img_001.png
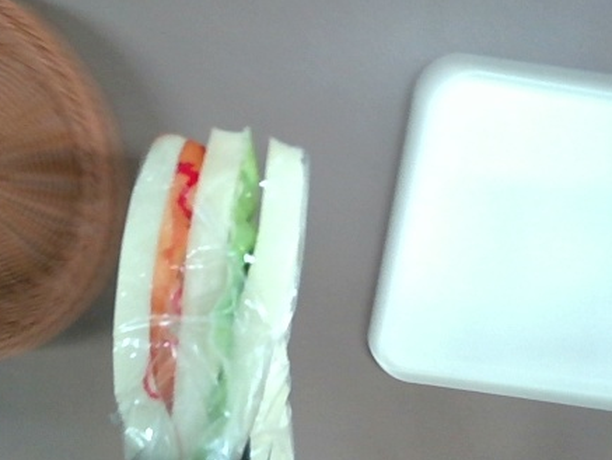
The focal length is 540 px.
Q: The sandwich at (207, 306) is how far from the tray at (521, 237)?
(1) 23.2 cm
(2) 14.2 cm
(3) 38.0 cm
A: 3
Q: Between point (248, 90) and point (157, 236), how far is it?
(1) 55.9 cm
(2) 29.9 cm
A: 2
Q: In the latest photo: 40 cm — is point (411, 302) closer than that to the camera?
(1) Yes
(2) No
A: 2
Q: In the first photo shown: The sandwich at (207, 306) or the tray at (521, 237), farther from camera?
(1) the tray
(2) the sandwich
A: 1
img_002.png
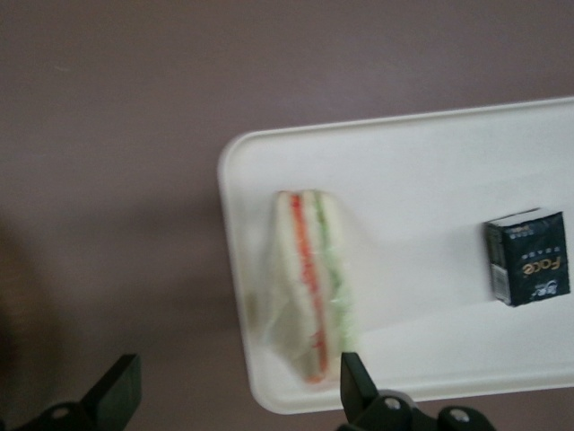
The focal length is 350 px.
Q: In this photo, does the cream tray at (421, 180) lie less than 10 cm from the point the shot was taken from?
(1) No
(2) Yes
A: 1
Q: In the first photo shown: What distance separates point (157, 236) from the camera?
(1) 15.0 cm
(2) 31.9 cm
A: 1
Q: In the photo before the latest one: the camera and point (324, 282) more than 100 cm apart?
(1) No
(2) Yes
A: 1
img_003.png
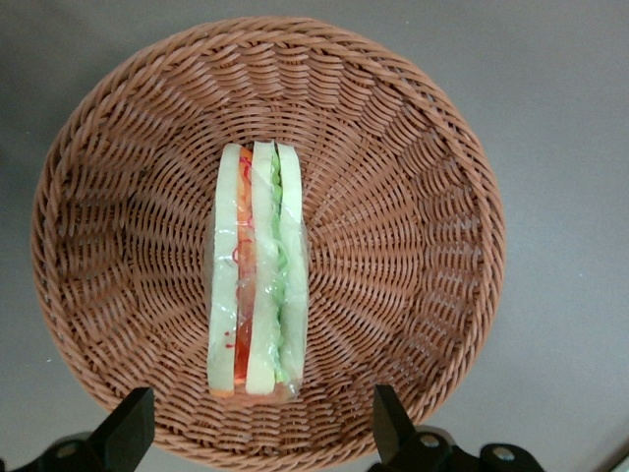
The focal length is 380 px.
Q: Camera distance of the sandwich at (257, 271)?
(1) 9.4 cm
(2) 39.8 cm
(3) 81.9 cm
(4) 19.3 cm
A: 4
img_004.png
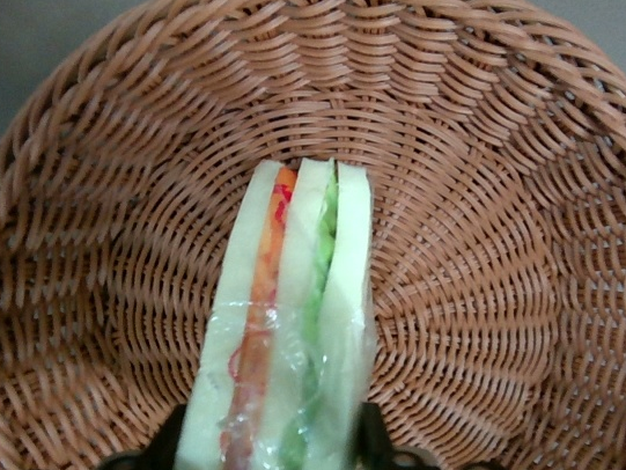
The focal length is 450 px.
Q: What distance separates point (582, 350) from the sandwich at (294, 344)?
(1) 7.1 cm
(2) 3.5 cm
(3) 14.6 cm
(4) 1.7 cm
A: 3
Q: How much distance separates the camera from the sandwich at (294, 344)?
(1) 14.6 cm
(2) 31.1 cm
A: 1
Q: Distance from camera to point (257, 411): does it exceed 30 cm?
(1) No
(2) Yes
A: 1
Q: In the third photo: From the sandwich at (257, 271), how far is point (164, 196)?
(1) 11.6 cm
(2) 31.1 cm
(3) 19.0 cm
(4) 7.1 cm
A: 1
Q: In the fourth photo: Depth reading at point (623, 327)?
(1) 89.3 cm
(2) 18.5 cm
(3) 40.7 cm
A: 2
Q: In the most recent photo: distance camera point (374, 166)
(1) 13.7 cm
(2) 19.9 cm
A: 2
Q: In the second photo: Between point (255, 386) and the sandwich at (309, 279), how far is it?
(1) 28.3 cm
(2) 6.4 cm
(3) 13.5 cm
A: 3
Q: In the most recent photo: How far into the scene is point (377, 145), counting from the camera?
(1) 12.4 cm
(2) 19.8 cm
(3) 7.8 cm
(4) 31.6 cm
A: 2
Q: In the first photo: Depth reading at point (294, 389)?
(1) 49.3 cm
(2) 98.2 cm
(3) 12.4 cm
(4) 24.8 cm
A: 1
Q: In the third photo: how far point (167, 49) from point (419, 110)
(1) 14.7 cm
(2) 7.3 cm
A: 1
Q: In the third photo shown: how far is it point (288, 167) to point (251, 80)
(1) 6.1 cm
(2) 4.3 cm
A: 1
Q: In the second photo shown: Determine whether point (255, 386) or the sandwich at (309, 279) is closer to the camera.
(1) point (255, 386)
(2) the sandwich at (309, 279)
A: 2
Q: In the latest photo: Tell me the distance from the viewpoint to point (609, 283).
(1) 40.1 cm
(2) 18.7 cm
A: 2
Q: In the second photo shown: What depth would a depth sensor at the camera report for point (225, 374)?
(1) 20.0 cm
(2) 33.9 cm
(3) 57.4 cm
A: 2
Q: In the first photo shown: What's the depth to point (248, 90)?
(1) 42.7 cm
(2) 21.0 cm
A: 1
